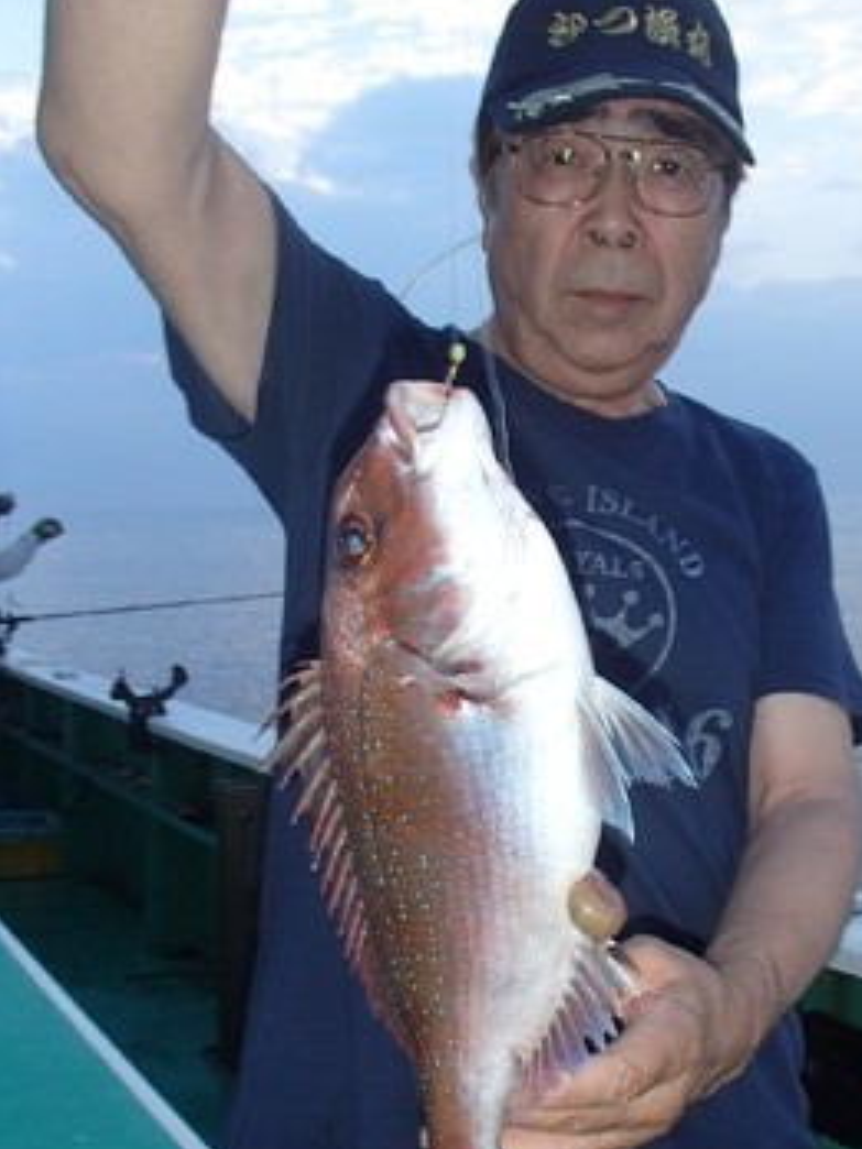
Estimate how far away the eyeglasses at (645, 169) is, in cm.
83.6
